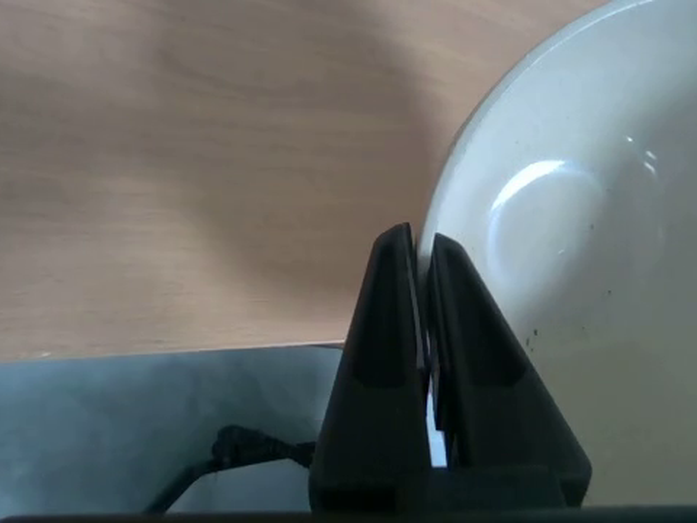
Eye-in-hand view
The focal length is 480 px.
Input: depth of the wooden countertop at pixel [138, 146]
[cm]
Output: 17.4 centimeters
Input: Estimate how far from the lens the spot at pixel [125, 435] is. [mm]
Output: 842 millimeters
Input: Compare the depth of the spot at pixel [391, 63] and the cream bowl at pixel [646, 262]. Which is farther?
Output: The spot at pixel [391, 63]
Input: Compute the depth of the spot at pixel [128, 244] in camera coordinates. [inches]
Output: 6.6 inches
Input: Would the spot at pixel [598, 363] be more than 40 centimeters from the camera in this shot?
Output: No
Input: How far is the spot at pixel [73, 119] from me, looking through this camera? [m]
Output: 0.167 meters
